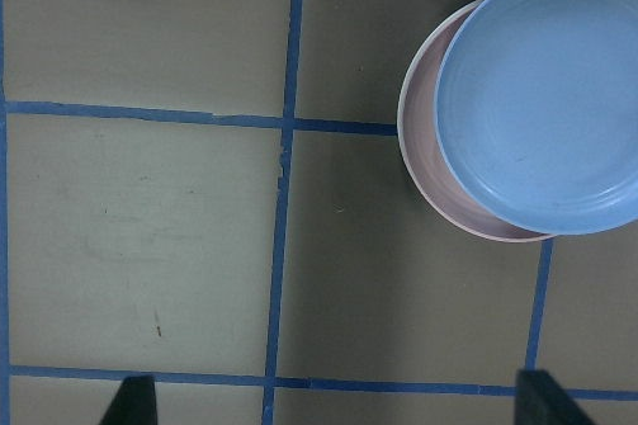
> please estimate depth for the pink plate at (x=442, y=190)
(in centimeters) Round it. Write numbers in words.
fifty centimetres
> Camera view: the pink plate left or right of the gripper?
right
